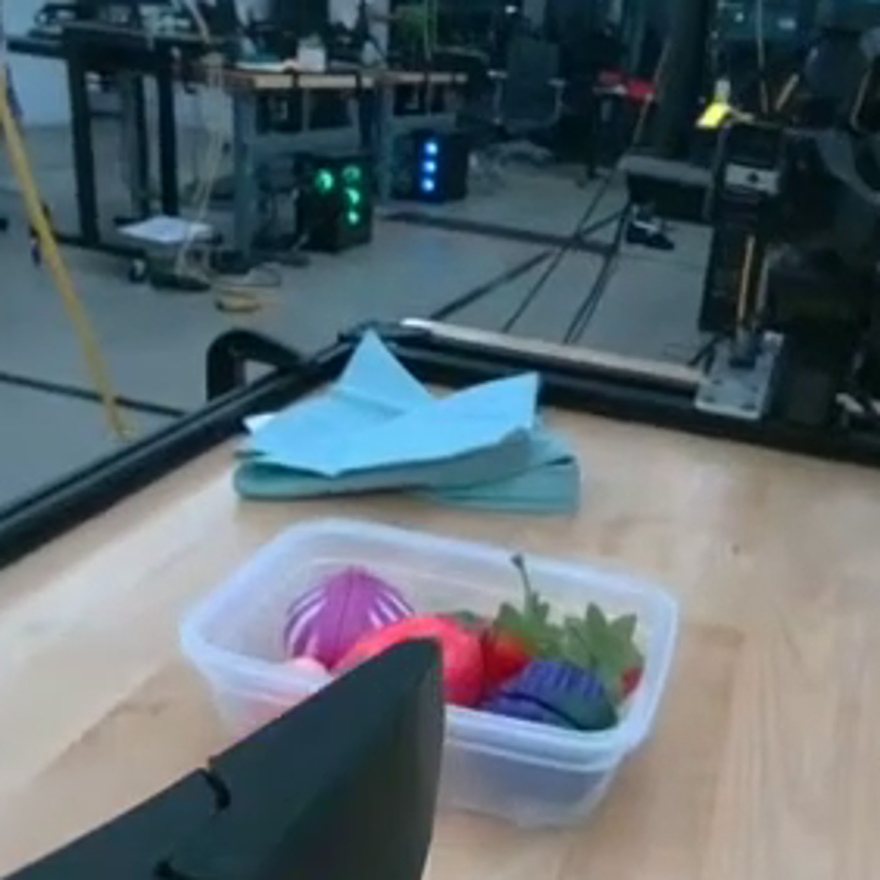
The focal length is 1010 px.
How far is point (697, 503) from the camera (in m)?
0.649
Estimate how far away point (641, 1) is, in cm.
515.8
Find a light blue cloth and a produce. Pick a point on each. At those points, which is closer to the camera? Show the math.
Light blue cloth: pixel (376, 438), depth ≈ 63.4 cm
Produce: pixel (354, 603), depth ≈ 41.0 cm
Depths: 41.0 < 63.4
Closer: produce
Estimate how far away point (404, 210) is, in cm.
537.8
